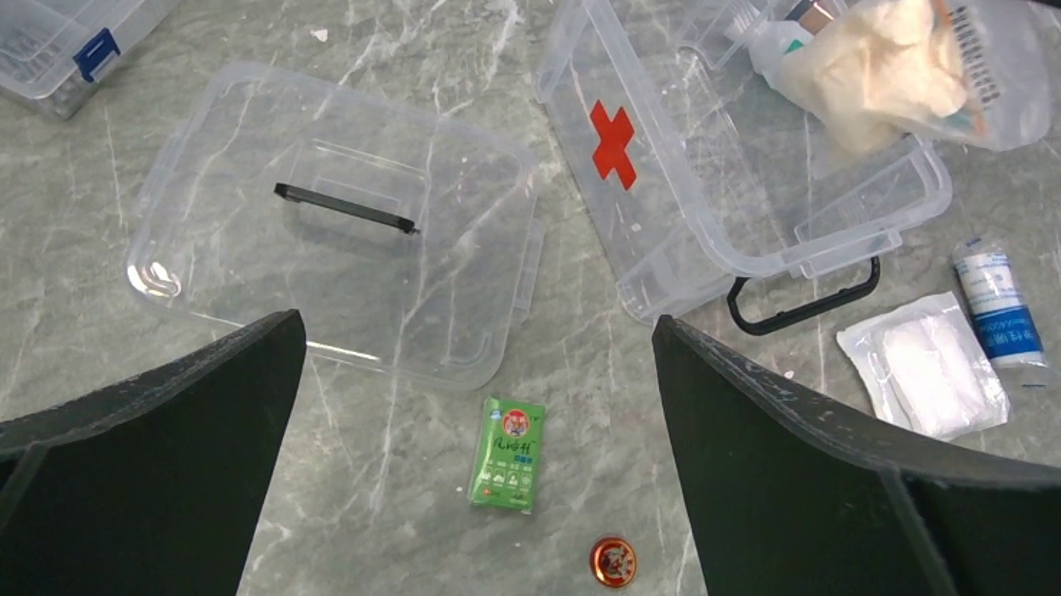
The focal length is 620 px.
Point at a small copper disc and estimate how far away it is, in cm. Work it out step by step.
Position in the image: (612, 559)
Edge pixels: (590, 562), (636, 562)
Span in the image = 636 - 590 = 46 px
Physical span: about 2.7 cm
Distance = focal length * physical span / span in the image = 620 * 2.7 / 46 = 36.4 cm
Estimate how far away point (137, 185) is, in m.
0.37
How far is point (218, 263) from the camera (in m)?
0.36
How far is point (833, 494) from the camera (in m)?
0.07
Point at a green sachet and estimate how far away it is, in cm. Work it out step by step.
Position in the image: (510, 438)
Edge pixels: (499, 506), (517, 402)
Span in the image = sqrt((517 - 499)^2 + (506 - 402)^2) = 106 px
Physical span: about 5.6 cm
Distance = focal length * physical span / span in the image = 620 * 5.6 / 106 = 32.8 cm
